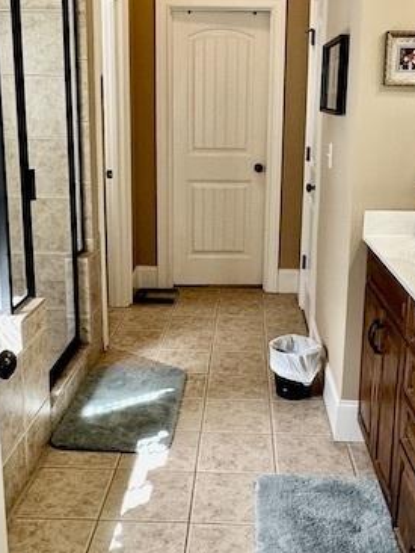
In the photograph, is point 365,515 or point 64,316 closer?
point 365,515

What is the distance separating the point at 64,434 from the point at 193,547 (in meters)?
0.90

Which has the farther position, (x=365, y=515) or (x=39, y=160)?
(x=39, y=160)

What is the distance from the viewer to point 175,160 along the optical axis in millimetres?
4487

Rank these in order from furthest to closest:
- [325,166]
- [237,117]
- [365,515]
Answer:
1. [237,117]
2. [325,166]
3. [365,515]

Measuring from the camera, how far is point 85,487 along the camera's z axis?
2.40m

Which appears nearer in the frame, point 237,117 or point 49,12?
point 49,12

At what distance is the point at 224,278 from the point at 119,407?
195cm

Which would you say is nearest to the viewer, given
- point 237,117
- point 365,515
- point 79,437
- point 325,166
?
point 365,515

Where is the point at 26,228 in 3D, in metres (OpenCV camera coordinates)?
(-0.77, -0.21, 2.68)

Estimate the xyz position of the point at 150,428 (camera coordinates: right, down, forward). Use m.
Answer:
(-0.25, 0.66, 2.79)

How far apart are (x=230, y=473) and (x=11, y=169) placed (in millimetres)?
1503

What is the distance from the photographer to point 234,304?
441cm

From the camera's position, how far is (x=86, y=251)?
128 inches

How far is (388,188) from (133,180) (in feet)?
8.02

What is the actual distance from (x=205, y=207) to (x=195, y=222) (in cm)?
14

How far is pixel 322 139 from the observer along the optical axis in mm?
3426

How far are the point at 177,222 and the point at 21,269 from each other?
212 centimetres

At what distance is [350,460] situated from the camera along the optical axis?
8.37 ft

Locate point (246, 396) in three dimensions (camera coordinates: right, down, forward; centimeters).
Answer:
(20, 58, 311)

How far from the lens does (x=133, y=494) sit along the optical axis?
235cm

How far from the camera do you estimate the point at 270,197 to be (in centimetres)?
448

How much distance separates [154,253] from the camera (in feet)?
15.2
